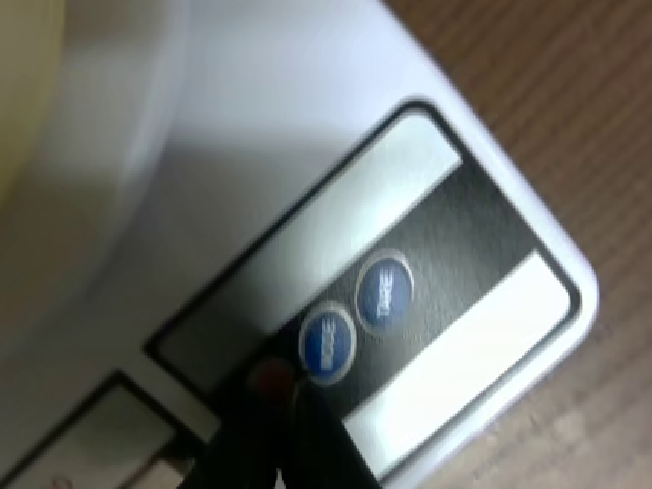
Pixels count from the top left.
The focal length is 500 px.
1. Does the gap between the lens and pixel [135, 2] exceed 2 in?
Yep
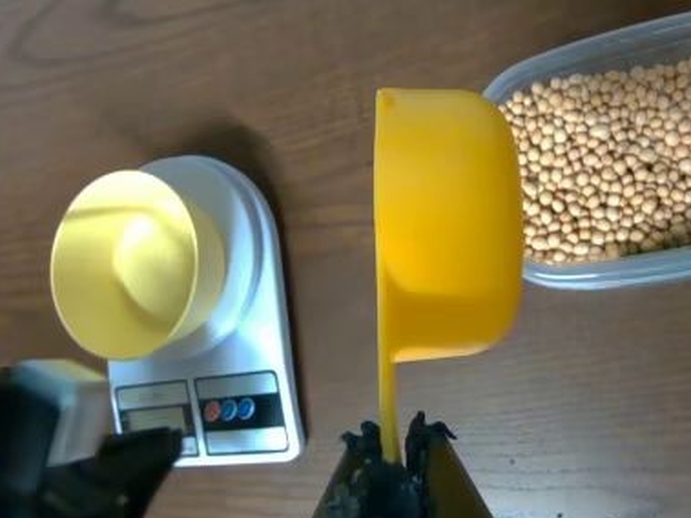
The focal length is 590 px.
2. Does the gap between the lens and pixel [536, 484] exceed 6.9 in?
Yep
